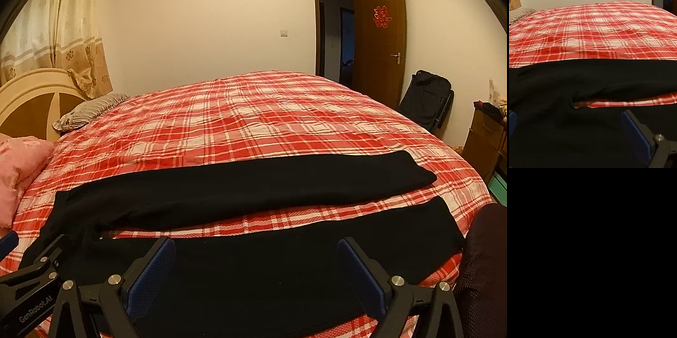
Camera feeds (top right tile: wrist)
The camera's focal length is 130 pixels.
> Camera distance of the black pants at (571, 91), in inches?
10.2 in
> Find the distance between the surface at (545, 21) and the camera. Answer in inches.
30.0 in
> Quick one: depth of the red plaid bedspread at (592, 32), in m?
0.553 m
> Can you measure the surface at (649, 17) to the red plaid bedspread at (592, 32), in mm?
516 mm
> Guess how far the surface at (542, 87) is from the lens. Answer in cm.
26.9 cm
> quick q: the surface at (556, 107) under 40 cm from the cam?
yes
